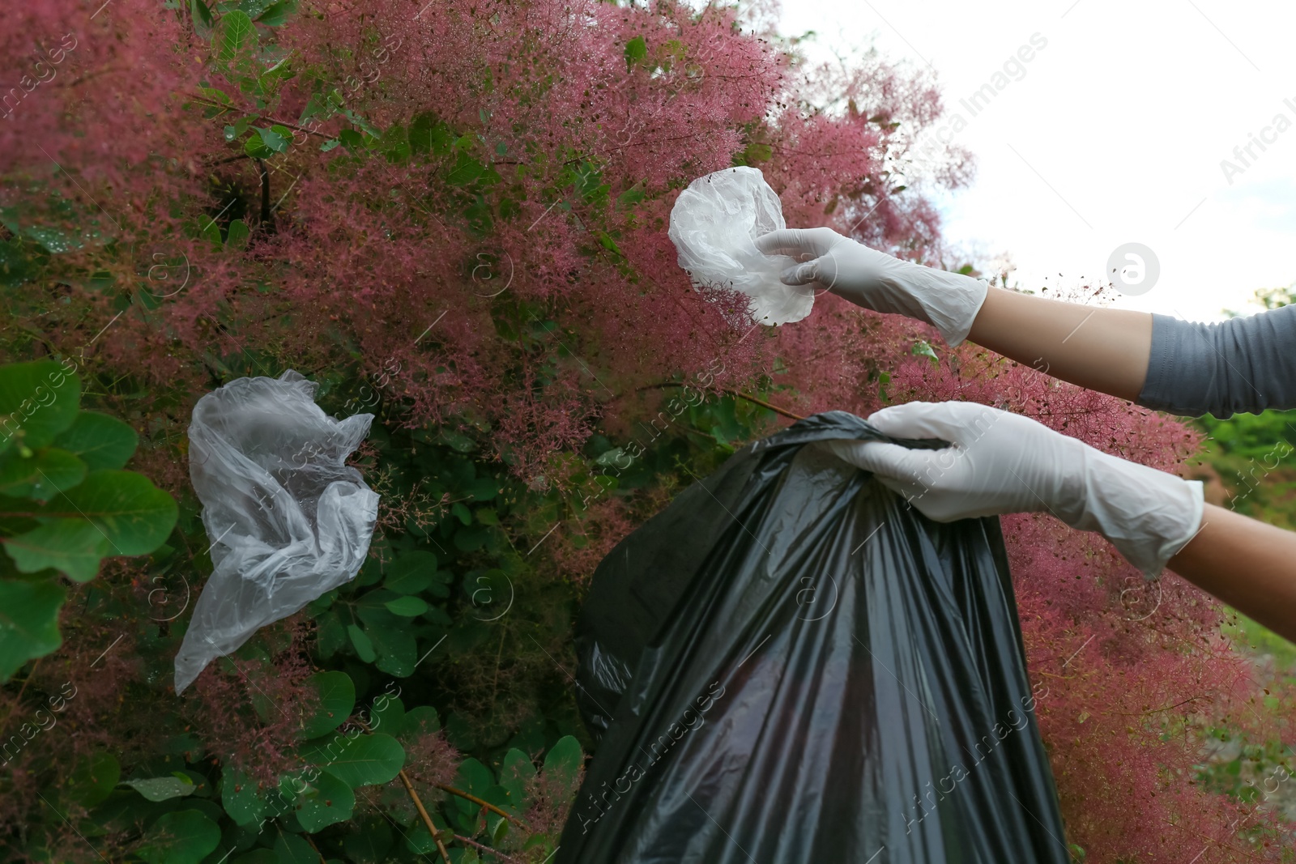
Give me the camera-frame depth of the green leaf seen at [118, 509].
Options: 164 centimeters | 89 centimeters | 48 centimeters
48 centimeters
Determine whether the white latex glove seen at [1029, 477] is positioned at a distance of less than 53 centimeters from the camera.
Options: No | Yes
No
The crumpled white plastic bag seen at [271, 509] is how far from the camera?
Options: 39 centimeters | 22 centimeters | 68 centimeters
68 centimeters
